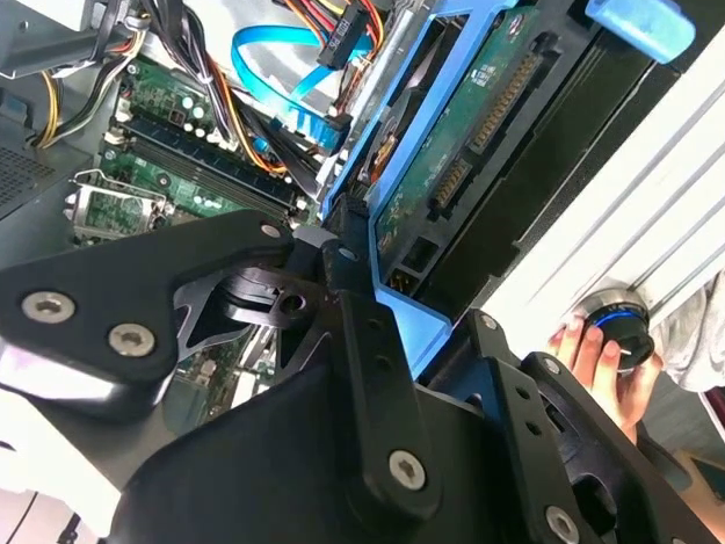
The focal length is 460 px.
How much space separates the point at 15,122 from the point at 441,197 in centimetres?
38.2

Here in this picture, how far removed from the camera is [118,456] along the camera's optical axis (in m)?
0.06

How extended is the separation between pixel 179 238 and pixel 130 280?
0.02 m

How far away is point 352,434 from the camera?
6.6 cm

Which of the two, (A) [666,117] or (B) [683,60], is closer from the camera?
(B) [683,60]

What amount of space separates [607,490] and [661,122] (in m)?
0.36

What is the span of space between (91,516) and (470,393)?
0.239 ft

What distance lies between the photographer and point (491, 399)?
91 mm

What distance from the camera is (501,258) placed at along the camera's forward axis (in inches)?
4.85

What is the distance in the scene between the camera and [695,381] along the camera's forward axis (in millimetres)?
750

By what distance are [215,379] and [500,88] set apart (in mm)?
417

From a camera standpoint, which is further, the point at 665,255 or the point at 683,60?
the point at 665,255

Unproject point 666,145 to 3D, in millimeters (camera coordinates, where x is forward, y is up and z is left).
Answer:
(371, 103, -247)

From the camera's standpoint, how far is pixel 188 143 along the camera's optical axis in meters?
0.34

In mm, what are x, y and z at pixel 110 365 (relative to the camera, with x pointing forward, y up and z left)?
(61, -13, 34)

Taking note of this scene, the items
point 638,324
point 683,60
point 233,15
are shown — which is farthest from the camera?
point 638,324

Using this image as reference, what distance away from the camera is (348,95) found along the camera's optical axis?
0.27 meters

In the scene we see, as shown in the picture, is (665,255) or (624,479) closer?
(624,479)

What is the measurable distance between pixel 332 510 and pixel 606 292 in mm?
454

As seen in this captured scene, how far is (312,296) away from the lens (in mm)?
105

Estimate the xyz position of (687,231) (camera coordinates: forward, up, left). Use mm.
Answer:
(413, 37, -294)

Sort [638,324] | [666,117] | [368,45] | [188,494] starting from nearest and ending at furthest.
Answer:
[188,494]
[368,45]
[666,117]
[638,324]

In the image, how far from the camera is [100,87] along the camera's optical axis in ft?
1.08
